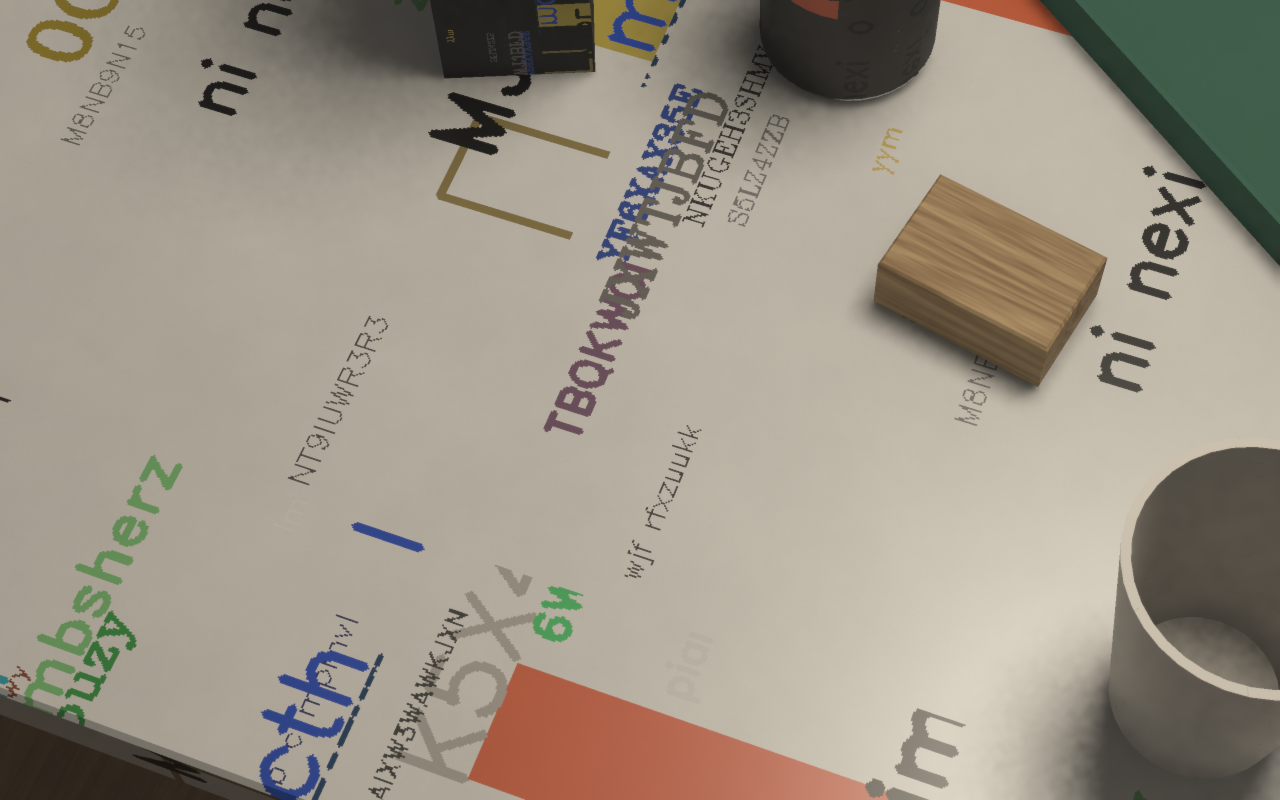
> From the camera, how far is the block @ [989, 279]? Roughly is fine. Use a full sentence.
Relative to the camera, the block @ [989, 279] sits at a depth of 76 cm.
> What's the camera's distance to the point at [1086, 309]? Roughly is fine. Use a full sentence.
The point at [1086, 309] sits 78 cm from the camera.
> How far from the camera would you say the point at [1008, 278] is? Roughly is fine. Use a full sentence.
The distance between the lens and the point at [1008, 278] is 76 cm.
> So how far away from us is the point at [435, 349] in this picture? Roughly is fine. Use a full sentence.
The point at [435, 349] appears at a camera distance of 79 cm.
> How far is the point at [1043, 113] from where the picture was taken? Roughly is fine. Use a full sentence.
From where the picture was taken, the point at [1043, 113] is about 83 cm away.
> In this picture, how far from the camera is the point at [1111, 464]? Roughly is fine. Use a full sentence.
From the viewpoint of this photo, the point at [1111, 464] is 76 cm away.
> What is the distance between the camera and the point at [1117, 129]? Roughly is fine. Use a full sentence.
The point at [1117, 129] is at a depth of 82 cm.
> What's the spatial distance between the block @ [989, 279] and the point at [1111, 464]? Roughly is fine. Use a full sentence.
The distance from the block @ [989, 279] to the point at [1111, 464] is 7 cm.
